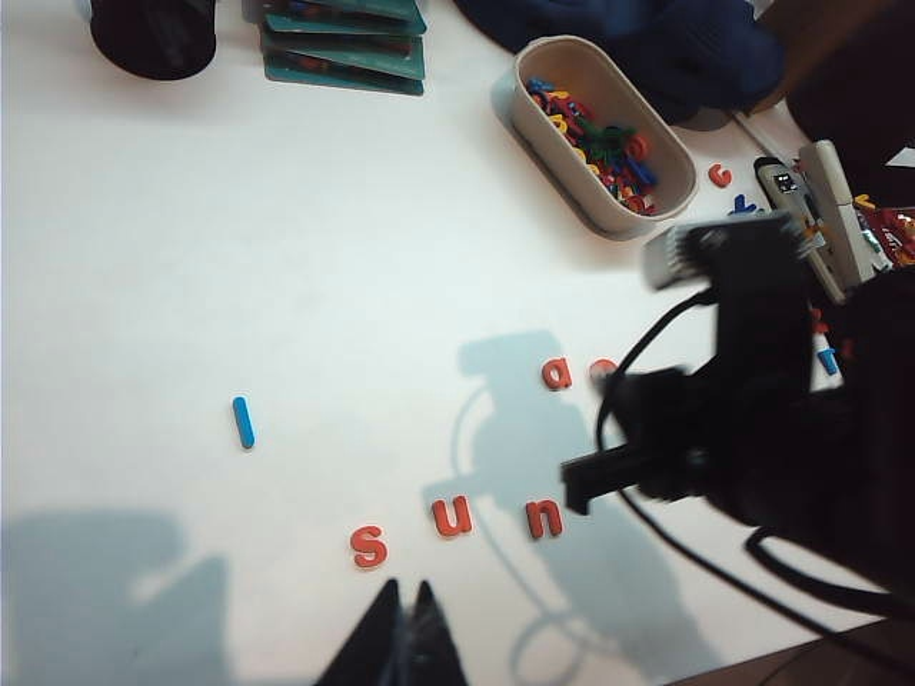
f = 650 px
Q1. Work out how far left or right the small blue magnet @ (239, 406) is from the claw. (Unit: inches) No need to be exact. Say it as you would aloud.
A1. five inches to the left

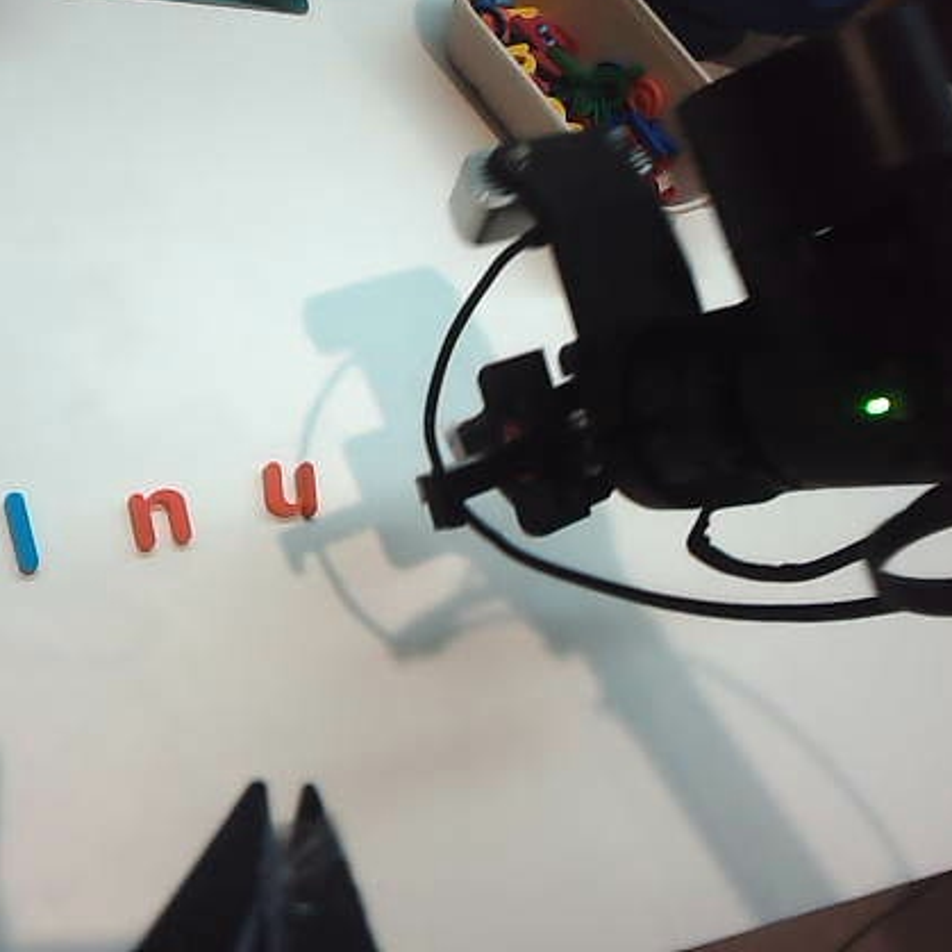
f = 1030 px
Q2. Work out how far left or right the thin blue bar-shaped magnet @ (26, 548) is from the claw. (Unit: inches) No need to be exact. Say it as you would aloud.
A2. five inches to the left

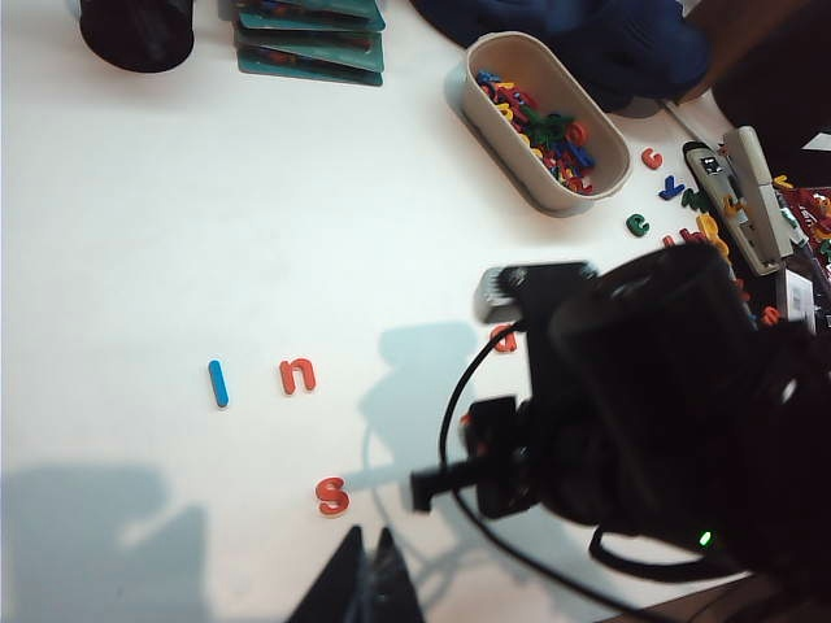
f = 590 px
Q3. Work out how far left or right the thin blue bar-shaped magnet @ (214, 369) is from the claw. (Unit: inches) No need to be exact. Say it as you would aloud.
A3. five inches to the left

